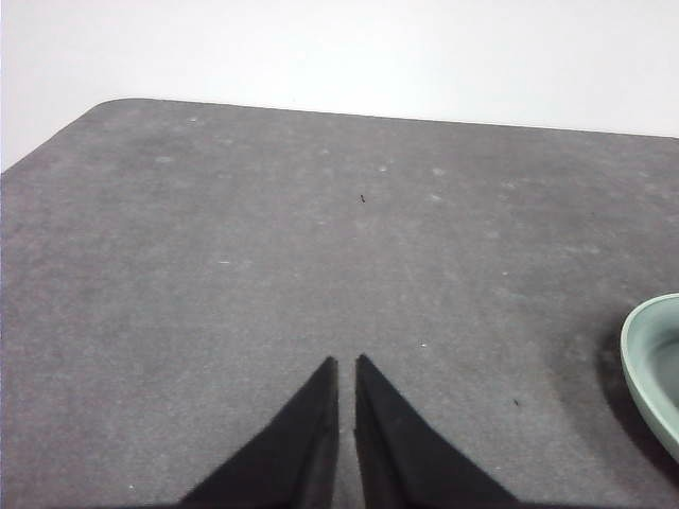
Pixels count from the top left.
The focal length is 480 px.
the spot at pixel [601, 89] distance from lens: 71 cm
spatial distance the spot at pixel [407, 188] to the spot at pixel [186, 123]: 31 cm
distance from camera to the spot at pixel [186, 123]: 62 cm
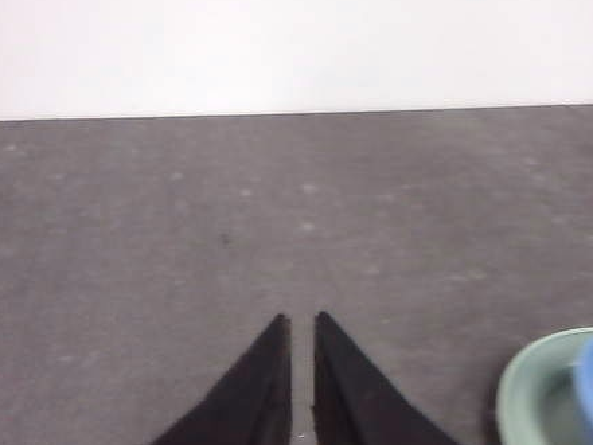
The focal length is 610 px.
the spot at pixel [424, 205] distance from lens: 60 cm
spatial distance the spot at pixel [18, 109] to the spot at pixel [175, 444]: 72 cm
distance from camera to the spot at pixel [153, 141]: 69 cm
